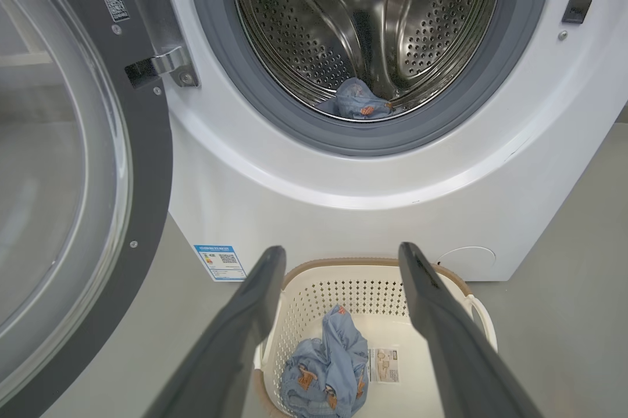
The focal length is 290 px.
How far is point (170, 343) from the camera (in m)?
0.475
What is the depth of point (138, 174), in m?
0.249
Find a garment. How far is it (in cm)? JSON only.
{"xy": [327, 371], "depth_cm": 38.3}
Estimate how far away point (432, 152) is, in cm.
36.9
